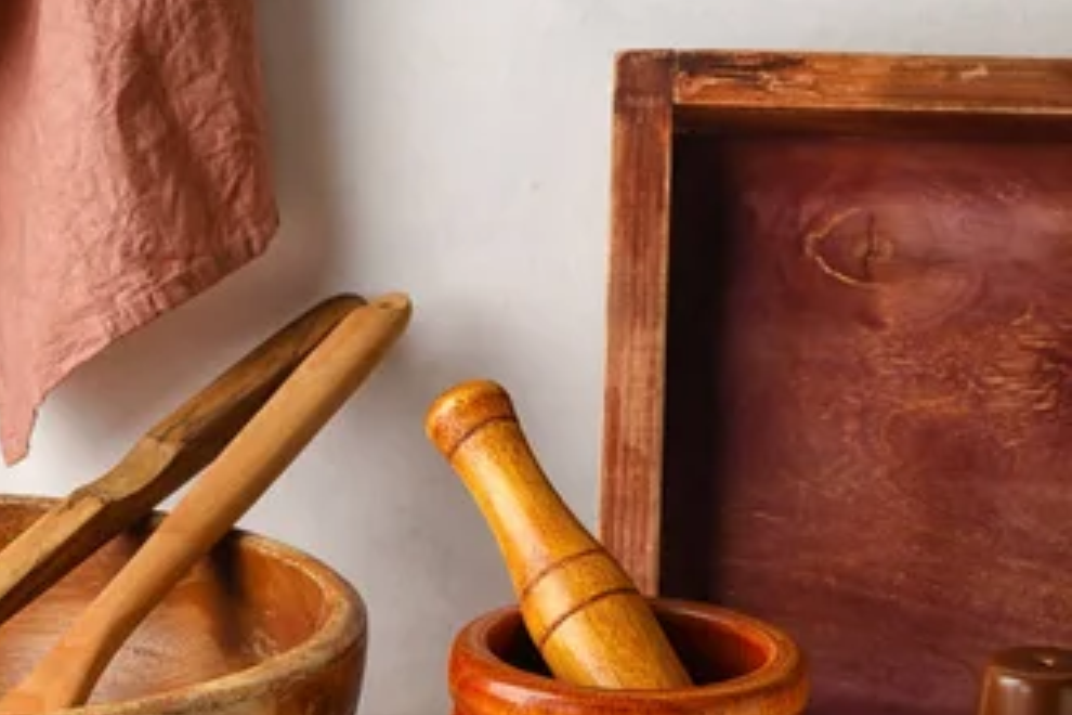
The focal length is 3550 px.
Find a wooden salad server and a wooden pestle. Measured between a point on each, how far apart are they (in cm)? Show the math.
Wooden salad server: at (212, 508), depth ≈ 117.1 cm
Wooden pestle: at (550, 554), depth ≈ 113.3 cm
Gap in the image plane ≈ 11.1 cm
Depth gap = 117.1 - 113.3 = 3.8 cm
Total distance = √(gap in the image plane² + depth gap²) = √(11.1² + 3.8²) = 11.7 cm
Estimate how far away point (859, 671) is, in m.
1.258
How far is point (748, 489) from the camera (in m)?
1.262
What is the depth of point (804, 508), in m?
1.259
